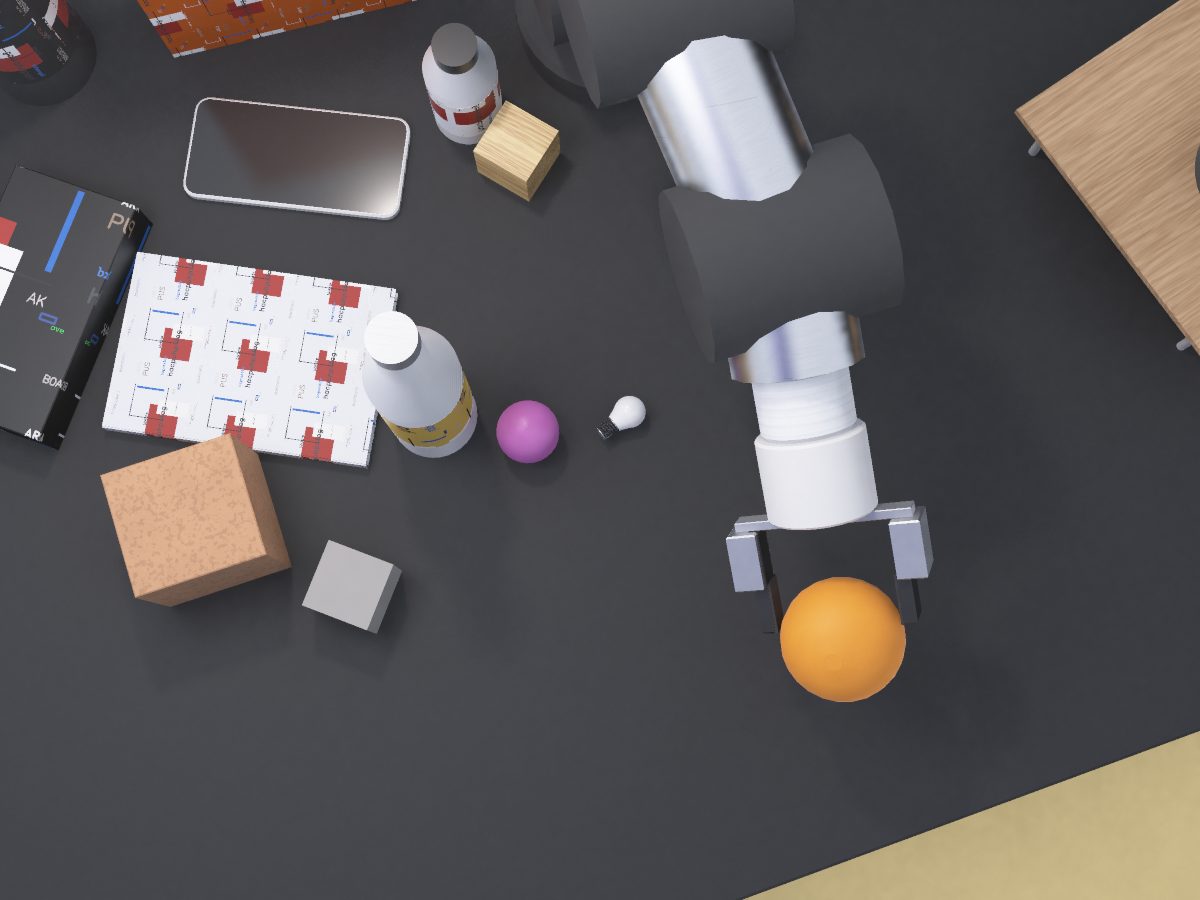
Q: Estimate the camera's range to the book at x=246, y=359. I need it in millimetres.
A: 1108 millimetres.
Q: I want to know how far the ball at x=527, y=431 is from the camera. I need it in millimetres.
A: 1069 millimetres.
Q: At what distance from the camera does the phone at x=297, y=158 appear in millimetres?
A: 1136 millimetres.
